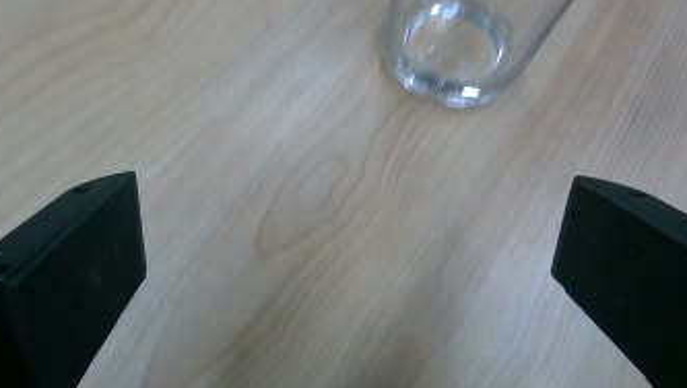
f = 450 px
Straight-line distance, the surface at (586, 50) to the surface at (496, 38): 0.073 m.
From the camera's viewpoint, the closer of the surface at (256, 98) and the surface at (586, 50) is the surface at (256, 98).
The camera is separated from the surface at (89, 174) by 0.147 m.
The surface at (496, 38) has a depth from the camera of 0.147 m.
Of the surface at (174, 42) and the surface at (168, 190), the camera is closer to the surface at (168, 190).
The surface at (423, 195) appears at a camera distance of 0.157 m.
From the surface at (256, 98) to the surface at (174, 42) it is 0.045 m.
